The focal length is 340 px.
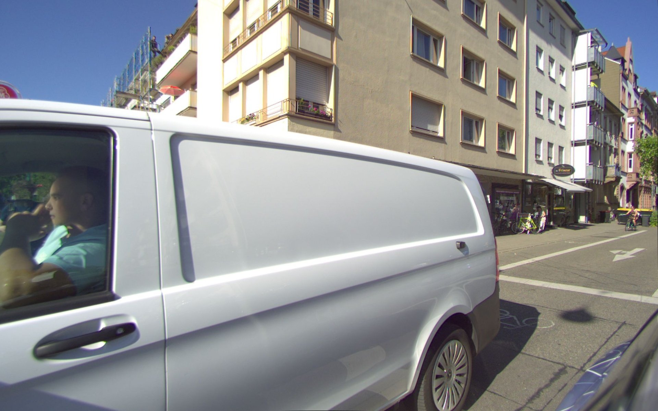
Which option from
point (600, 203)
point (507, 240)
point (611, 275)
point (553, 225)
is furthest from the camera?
point (600, 203)

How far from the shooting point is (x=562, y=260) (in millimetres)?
9517

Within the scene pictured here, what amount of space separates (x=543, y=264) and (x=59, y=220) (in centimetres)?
1008

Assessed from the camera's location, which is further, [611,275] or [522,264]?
[522,264]

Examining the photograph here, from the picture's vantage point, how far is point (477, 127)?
1649cm

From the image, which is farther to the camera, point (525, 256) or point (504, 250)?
point (504, 250)

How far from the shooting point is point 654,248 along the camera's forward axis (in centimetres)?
1180

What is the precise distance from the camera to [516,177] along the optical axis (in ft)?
61.8

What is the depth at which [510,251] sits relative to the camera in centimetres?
1133

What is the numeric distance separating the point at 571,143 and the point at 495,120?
41.2ft

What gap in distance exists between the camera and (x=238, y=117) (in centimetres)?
143

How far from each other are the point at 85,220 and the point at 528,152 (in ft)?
74.1

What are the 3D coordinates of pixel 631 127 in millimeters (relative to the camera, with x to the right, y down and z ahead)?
(35096, -8088, 38853)

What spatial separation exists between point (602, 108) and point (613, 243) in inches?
733

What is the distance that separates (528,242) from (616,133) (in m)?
30.8

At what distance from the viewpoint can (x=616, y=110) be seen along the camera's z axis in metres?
33.9

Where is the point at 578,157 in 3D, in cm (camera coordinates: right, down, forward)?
(1885, -313, 2528)

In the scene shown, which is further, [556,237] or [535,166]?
[535,166]

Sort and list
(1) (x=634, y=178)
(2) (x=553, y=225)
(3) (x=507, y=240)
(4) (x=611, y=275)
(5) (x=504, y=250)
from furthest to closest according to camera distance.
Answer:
(1) (x=634, y=178) → (2) (x=553, y=225) → (3) (x=507, y=240) → (5) (x=504, y=250) → (4) (x=611, y=275)

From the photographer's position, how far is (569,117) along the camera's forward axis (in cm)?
2464

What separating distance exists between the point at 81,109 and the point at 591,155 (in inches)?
1227

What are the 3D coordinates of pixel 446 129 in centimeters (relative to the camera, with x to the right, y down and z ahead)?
(513, -291, 1427)

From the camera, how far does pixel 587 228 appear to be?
21.8 metres
